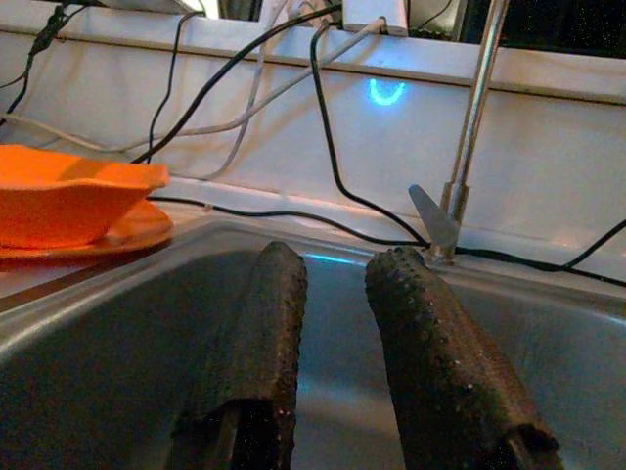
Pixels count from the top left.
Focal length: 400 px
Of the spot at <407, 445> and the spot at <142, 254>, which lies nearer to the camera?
spot at <407, 445>

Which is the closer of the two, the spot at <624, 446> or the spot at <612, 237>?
spot at <624, 446>

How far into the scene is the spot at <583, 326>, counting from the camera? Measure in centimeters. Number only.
36.4

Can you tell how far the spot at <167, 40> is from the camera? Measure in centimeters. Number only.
48.2

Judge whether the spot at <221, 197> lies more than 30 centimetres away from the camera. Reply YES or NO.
YES.

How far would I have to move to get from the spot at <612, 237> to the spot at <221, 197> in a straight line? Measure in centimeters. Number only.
46.9

